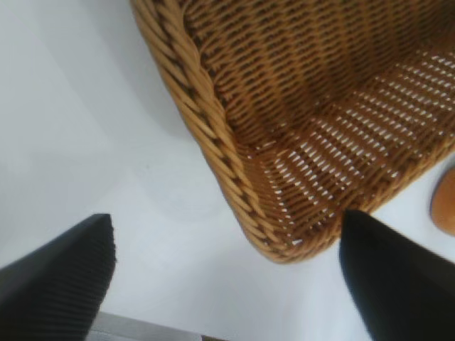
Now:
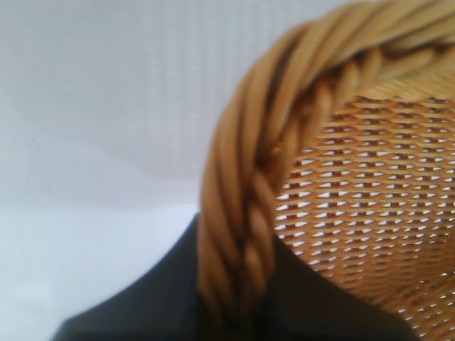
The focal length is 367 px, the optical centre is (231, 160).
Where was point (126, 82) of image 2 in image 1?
out of view
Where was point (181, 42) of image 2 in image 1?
out of view
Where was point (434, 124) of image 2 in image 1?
out of view
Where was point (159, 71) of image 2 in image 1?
out of view
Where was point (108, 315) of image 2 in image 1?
on the gripper
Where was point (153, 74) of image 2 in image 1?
out of view
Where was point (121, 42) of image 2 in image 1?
out of view
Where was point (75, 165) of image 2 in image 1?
out of view
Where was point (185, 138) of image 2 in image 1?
out of view
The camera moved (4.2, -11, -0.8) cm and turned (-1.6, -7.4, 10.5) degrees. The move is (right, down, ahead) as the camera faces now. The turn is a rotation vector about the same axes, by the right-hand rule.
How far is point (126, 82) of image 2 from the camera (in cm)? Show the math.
Match in image 1: out of view, so can't triangulate
Estimated depth: about 21.9 cm
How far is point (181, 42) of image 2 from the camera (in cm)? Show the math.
Match in image 1: out of view, so can't triangulate
Estimated depth: about 22.3 cm
